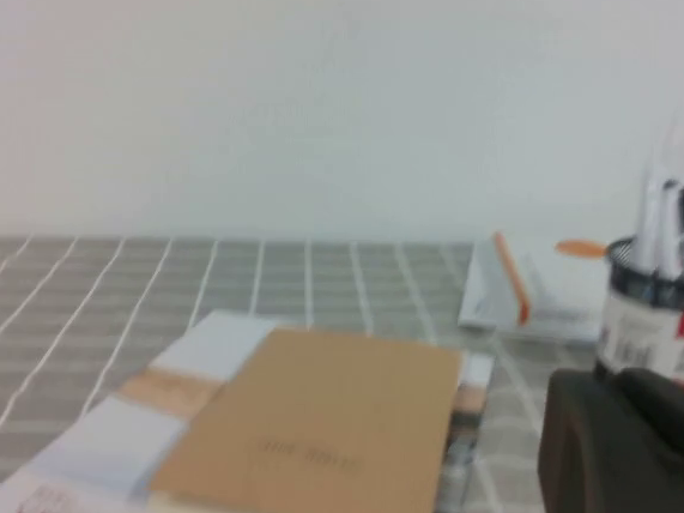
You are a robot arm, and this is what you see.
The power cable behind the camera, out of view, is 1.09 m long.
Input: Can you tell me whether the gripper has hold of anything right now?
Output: No, the gripper doesn't appear to be holding anything.
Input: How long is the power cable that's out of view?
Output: The power cable is 1.09 m long.
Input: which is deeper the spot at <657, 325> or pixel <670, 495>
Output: Farther: the spot at <657, 325>
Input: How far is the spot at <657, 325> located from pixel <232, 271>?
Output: Approximately 0.383 metres.
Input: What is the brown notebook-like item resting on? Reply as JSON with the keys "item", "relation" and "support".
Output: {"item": "brown notebook-like item", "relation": "on", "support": "grey striped surface"}
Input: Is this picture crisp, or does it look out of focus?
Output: The picture looks soft and blurry, so fine details such as lettering are hard to make out.
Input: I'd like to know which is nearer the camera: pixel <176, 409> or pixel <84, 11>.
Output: Pixel <176, 409>, it seems.
